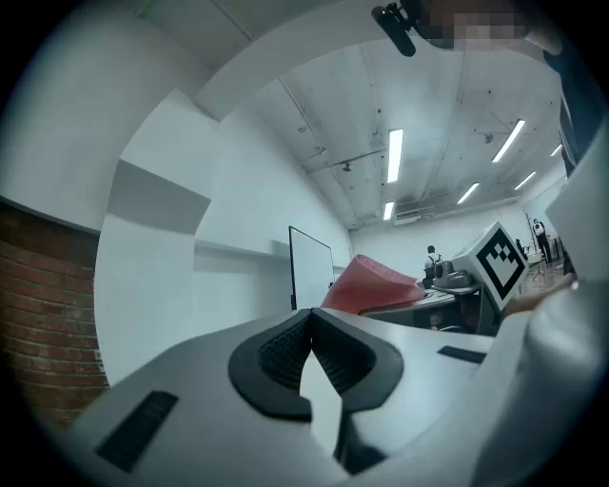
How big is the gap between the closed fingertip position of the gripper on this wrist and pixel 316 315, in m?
0.013

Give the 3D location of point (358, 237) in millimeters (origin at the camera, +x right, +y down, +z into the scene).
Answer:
(2077, -187, 5635)

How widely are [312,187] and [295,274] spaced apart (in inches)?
78.54

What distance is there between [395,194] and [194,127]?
4759mm

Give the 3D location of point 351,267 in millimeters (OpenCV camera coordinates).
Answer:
(48, 28, 151)

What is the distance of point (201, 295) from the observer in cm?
70.5

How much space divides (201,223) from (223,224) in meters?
0.143

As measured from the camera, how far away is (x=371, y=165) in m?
2.741

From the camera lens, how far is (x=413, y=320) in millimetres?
107

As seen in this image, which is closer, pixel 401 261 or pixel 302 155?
pixel 302 155

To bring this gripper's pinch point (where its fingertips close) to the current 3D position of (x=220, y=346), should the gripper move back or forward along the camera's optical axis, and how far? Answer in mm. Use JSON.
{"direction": "back", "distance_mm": 55}

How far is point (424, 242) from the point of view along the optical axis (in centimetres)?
452.8

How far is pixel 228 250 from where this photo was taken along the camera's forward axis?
91.9 cm

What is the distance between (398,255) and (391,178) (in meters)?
3.479

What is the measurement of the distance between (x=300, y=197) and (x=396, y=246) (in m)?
4.651

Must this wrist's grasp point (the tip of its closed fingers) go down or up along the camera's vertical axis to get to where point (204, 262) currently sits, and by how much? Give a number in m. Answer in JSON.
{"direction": "down", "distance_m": 0.078}

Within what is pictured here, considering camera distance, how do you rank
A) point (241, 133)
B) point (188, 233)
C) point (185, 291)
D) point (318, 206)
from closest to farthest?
point (185, 291) → point (188, 233) → point (241, 133) → point (318, 206)

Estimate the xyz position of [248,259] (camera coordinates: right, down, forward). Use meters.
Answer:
(-0.474, 0.141, 1.113)

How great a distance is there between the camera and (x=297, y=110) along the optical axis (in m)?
1.403

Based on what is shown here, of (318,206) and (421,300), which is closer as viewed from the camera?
(421,300)

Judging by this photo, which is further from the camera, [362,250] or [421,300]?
[362,250]

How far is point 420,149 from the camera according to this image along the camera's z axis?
7.642ft

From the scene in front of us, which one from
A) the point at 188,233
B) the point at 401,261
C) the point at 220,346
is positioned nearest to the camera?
the point at 220,346

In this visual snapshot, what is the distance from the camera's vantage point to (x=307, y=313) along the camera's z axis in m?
0.100

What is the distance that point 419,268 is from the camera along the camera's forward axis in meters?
4.394

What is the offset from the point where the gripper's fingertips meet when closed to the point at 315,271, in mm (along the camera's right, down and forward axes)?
(81, 267, 1412)

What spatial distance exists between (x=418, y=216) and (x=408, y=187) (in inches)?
60.04
